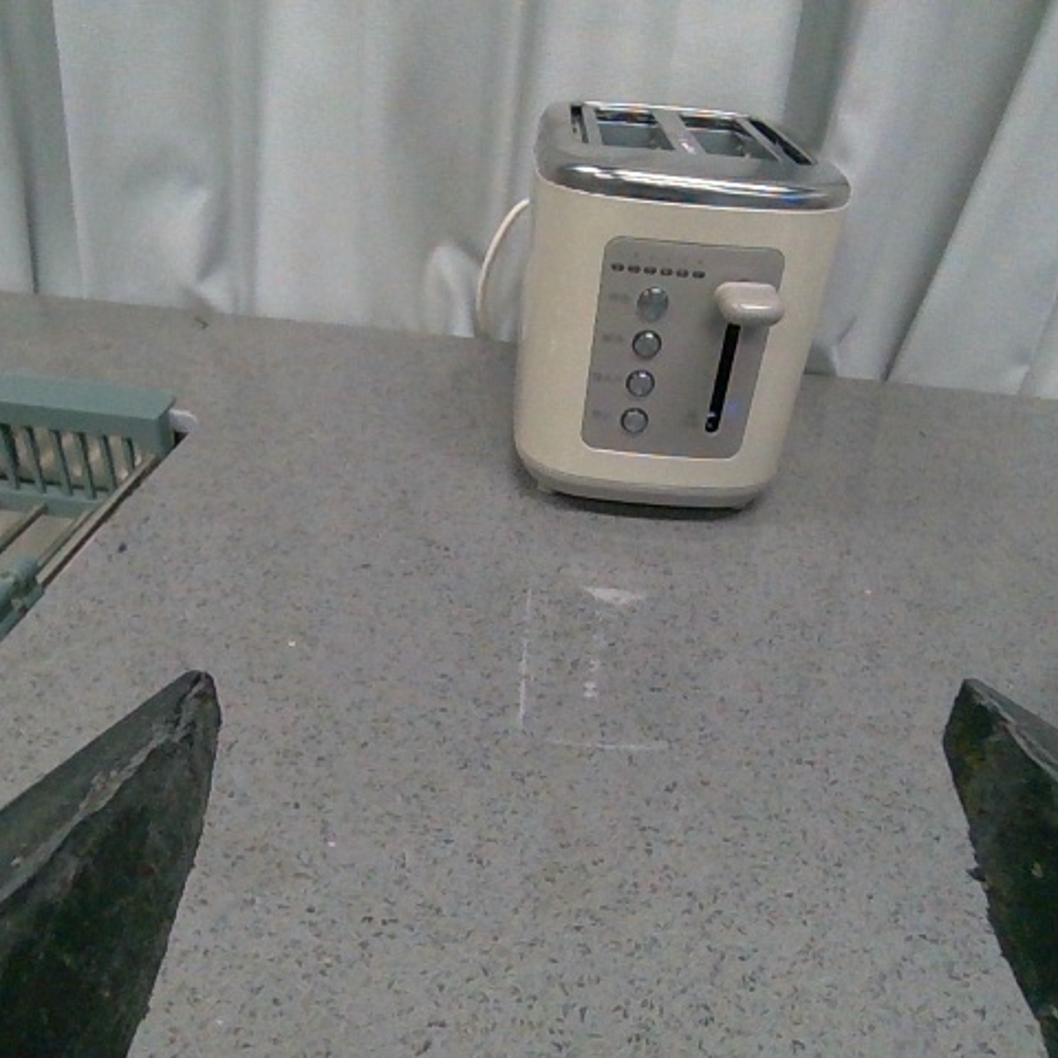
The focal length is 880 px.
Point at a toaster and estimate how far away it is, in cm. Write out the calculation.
Location: (686, 225)
Opposite edges: (522, 292), (814, 319)
Size in the image = sqrt((814 - 522)**2 + (319 - 292)**2) = 293 px
Actual size ~ 14.6 cm
Distance from the camera = focal length * actual size / size in the image = 880 * 14.6 / 293 = 43.8 cm
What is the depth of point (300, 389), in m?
0.63
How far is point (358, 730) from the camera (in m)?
0.35
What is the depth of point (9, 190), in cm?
71.9
